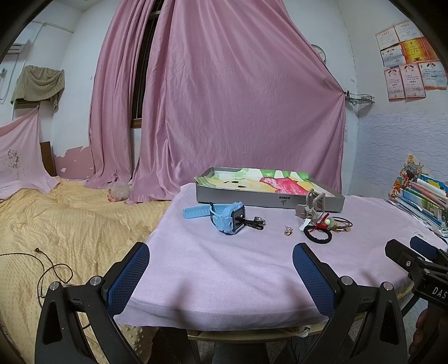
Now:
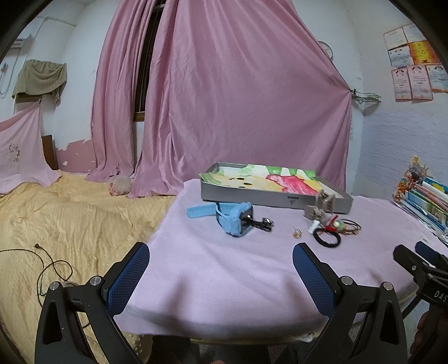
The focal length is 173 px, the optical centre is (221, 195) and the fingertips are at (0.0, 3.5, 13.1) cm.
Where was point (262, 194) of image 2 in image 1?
[254, 195]
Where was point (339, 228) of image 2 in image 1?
[330, 225]
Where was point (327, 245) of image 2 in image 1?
[318, 241]
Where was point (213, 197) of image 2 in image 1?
[207, 199]
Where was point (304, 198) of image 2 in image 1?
[295, 197]
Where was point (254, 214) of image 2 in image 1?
[246, 214]
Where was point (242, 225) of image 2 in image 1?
[234, 224]
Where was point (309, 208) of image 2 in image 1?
[300, 207]
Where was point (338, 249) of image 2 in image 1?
[329, 245]
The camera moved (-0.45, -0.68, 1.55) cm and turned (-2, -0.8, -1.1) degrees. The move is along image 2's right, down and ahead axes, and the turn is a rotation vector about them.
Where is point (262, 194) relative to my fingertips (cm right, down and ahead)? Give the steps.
In image 1: (254, 195)
Lens distortion: small
Corrected for the turn = (254, 195) rotated by (2, 0.8, 1.1) degrees = (257, 190)
Disparity in x = 257 - 262 = -5 px, too small to triangulate
Depth ≈ 32.1 cm
Right of the camera = (x - centre x) × depth / focal length = (262 - 221) × 32.1 / 173 = 7.6 cm
Down from the camera = (y - centre y) × depth / focal length = (194 - 195) × 32.1 / 173 = -0.2 cm
Offset = (right, down, depth) - fingertips = (7.6, -0.2, 32.1) - (0.0, 3.5, 13.1) = (7.6, -3.7, 19.0) cm
Between the fingers? no
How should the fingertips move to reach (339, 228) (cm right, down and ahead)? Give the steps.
In image 1: (330, 225)
Lens distortion: too large to triangulate
Depth ≈ 24.7 cm
Right of the camera ≈ 20.6 cm
Down from the camera ≈ 5.8 cm
Offset = (right, down, depth) - fingertips = (20.6, 5.8, 24.7) - (0.0, 3.5, 13.1) = (20.6, 2.3, 11.6) cm
Between the fingers? no
